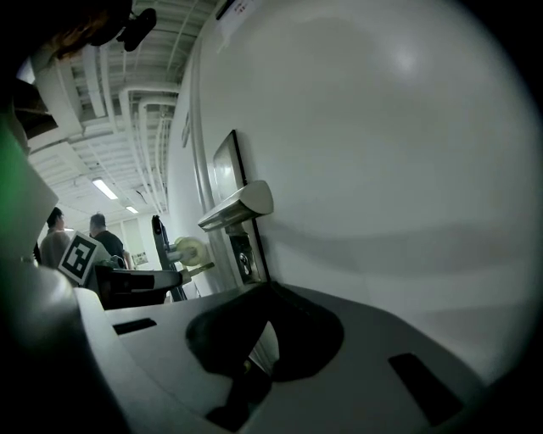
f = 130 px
handle visible ... yes
the surface at 193,203 distance to camera ... 51.7 cm
